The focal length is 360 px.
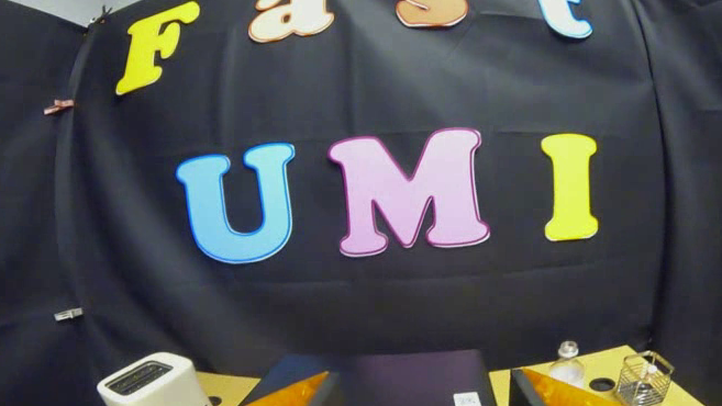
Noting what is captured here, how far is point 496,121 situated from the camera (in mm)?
811

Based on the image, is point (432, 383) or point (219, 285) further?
point (219, 285)

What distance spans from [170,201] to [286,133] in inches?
14.45

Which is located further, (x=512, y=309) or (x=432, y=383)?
(x=512, y=309)

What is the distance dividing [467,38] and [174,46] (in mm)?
833

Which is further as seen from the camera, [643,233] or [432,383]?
[643,233]

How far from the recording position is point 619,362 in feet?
1.858

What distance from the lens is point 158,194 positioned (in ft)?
2.815

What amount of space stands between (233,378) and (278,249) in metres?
0.422

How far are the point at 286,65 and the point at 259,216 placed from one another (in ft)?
1.438

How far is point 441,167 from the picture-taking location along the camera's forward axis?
2.680 ft

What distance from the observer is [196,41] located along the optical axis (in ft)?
2.833

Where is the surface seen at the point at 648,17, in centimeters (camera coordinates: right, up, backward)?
(88.5, 75.0, -73.0)

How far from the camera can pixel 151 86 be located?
866 millimetres

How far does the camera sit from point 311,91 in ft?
2.757

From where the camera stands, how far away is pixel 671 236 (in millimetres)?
751

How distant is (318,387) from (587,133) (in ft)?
3.130

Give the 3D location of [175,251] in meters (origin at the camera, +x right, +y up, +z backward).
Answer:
(-0.494, -0.133, -0.850)

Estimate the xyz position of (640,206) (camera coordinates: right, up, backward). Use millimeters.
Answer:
(766, 5, -782)

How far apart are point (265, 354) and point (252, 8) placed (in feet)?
3.555

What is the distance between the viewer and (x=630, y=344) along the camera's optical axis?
77.5 cm
